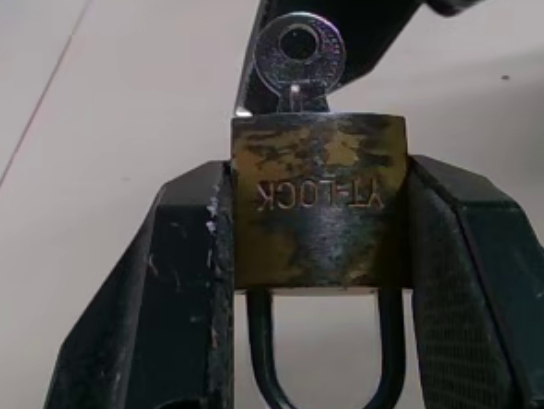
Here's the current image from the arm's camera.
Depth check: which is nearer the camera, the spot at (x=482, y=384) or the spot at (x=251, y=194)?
spot at (x=482, y=384)
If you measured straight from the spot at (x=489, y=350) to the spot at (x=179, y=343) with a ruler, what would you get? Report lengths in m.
0.027
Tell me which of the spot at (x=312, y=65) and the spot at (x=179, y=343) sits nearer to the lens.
spot at (x=179, y=343)
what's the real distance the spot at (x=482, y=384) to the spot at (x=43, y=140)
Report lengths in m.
0.313
